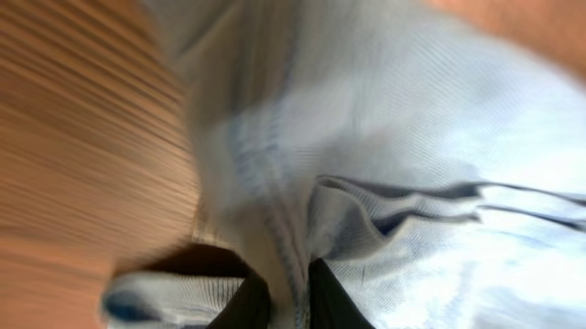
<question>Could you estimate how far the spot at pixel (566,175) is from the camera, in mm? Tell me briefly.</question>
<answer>The depth is 109 millimeters.</answer>
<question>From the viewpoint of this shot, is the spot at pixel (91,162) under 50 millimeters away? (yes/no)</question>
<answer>No.</answer>
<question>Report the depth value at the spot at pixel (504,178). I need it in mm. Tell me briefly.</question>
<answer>I'd estimate 109 millimeters.</answer>
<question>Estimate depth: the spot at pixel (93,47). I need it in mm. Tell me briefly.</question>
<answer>About 80 millimeters from the camera.</answer>
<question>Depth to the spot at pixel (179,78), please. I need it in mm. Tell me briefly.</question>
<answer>Roughly 85 millimeters.</answer>
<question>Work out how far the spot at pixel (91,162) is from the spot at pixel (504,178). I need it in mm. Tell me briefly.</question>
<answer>Roughly 145 millimeters in a straight line.</answer>
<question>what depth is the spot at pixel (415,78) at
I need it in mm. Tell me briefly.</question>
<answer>Around 89 millimeters.</answer>
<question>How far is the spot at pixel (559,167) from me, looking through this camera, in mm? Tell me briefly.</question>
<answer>107 millimeters from the camera.</answer>
